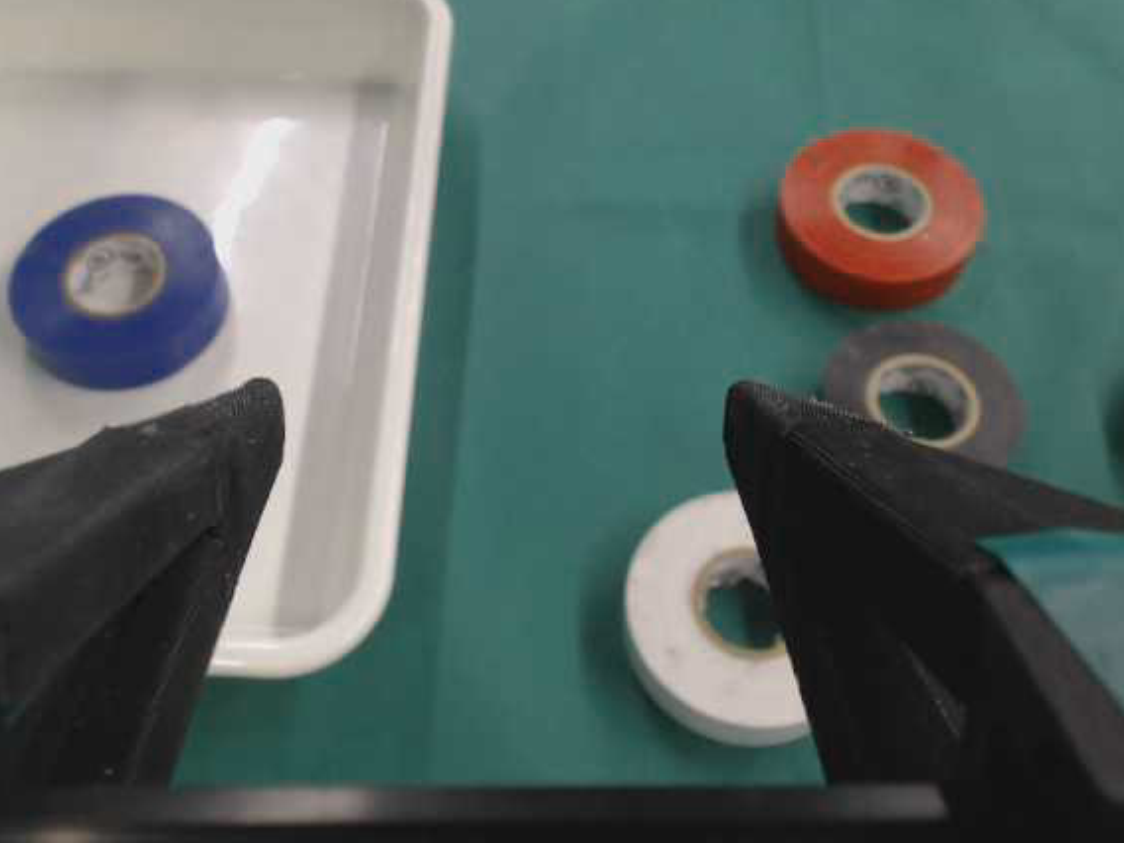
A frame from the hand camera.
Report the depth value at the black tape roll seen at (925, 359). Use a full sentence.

The depth of the black tape roll seen at (925, 359) is 44 cm.

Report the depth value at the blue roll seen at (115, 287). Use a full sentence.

The depth of the blue roll seen at (115, 287) is 47 cm.

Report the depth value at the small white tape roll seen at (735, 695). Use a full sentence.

The depth of the small white tape roll seen at (735, 695) is 37 cm.

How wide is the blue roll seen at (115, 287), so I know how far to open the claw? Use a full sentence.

To grasp the blue roll seen at (115, 287), the gripper must open about 7 cm.

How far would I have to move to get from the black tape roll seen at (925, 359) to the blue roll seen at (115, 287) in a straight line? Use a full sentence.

The blue roll seen at (115, 287) lies at a distance from the black tape roll seen at (925, 359) of about 29 cm.

